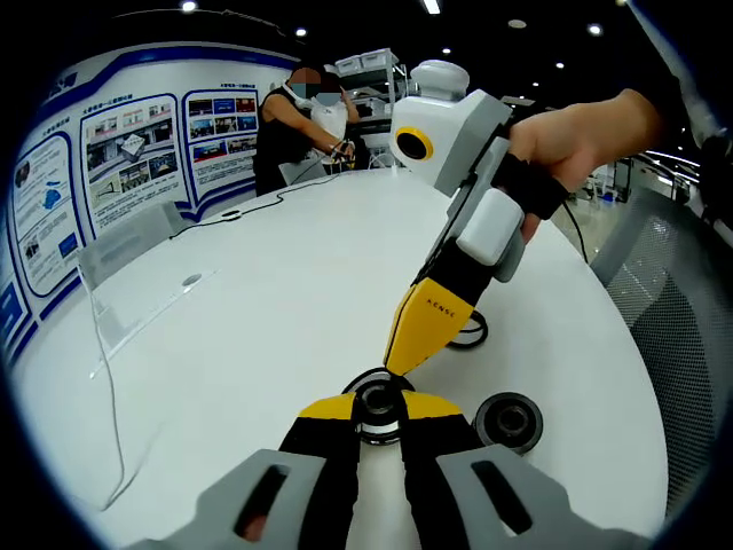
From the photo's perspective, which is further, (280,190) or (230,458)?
(280,190)

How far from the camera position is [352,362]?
17.4cm

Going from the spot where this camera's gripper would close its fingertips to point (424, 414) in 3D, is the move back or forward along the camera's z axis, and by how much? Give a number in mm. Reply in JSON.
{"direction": "back", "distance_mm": 34}

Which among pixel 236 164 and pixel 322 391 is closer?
pixel 322 391

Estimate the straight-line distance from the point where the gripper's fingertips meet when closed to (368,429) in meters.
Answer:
0.021

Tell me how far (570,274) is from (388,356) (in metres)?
0.289

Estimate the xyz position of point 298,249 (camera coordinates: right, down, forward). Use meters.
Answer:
(-0.123, -0.052, 0.375)

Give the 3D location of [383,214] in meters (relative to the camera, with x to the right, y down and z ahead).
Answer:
(0.017, -0.140, 0.498)

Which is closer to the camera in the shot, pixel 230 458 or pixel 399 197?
pixel 230 458

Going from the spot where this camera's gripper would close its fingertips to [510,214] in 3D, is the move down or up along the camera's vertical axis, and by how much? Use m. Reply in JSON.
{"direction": "up", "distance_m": 0.087}

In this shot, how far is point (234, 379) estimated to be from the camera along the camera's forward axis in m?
0.159

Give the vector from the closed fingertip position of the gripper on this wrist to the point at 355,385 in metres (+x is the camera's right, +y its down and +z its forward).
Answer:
(-0.015, 0.004, 0.022)

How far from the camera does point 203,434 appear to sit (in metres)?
0.113

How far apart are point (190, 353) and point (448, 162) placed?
0.904 ft

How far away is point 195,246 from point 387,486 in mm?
640

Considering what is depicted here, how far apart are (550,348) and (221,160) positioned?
250.9 centimetres

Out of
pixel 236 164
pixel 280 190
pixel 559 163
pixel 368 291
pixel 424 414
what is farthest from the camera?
pixel 236 164

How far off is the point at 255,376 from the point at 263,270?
19.1cm

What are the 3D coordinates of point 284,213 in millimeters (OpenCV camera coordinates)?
(-246, -185, 613)

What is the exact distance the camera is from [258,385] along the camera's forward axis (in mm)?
155

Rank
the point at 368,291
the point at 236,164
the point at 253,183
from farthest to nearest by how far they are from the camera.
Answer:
1. the point at 253,183
2. the point at 236,164
3. the point at 368,291

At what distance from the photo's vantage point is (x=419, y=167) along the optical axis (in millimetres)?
154

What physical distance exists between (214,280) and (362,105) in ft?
7.758

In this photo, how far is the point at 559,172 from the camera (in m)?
0.116

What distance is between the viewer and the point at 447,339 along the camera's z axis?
10.6 cm

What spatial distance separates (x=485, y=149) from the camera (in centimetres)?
11.3

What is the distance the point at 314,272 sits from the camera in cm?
30.3
